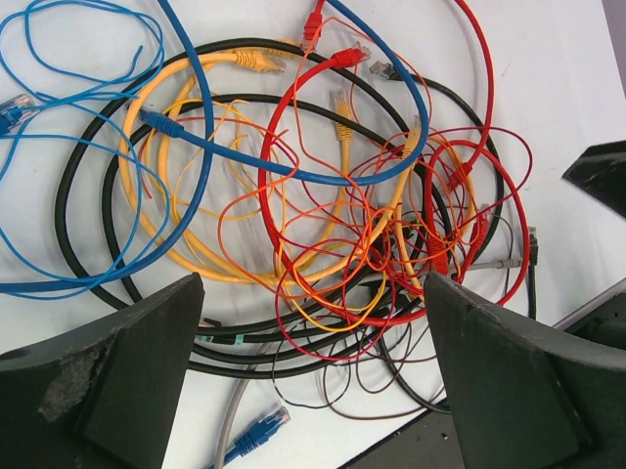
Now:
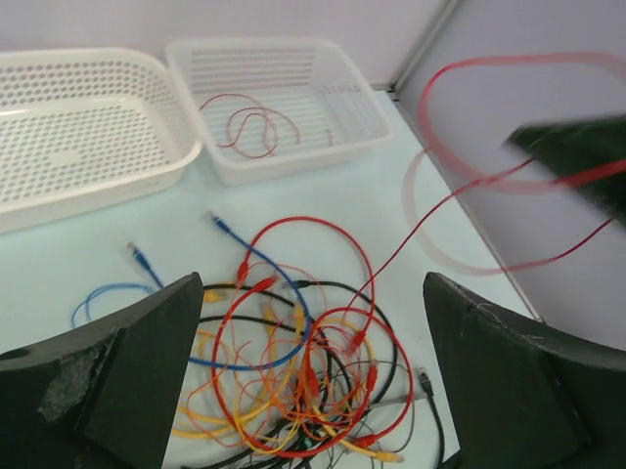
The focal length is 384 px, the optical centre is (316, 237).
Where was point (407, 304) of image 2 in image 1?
[523, 140]
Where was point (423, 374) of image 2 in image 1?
[531, 237]
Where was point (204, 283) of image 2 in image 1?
[249, 36]
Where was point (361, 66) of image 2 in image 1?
out of view
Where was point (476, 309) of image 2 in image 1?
on the gripper
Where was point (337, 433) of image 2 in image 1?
hidden
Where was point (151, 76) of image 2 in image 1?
out of view
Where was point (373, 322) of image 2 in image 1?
[480, 156]
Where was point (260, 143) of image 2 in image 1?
out of view
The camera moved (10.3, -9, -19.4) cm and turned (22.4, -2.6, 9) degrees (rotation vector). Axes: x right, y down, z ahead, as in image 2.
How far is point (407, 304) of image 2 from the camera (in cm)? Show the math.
Match in image 1: (523, 140)
Lens distortion: small
Corrected for the turn = (523, 140) rotated by (-22.4, 2.6, -9) degrees = (532, 259)
Shift in x = 532 − 407 = 125 px
Pixels from centre = 532 − 316 = 216 px
Depth = (focal length × move right − pixels from centre × move ahead) / shift = (384 × 10.3 − 216 × (-19.4)) / 125 = (3955.2 − (-4190.4)) / 125 = 8145.6 / 125 = 65.2 cm
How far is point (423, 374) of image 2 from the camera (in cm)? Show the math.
Match in image 1: (531, 237)
Lens distortion: small
Corrected for the turn = (531, 237) rotated by (-22.4, 2.6, -9) degrees = (579, 357)
Shift in x = 579 − 423 = 156 px
Pixels from centre = 579 − 316 = 263 px
Depth = (focal length × move right − pixels from centre × move ahead) / shift = (384 × 10.3 − 263 × (-19.4)) / 156 = (3955.2 − (-5102.2)) / 156 = 9057.4 / 156 = 58.1 cm
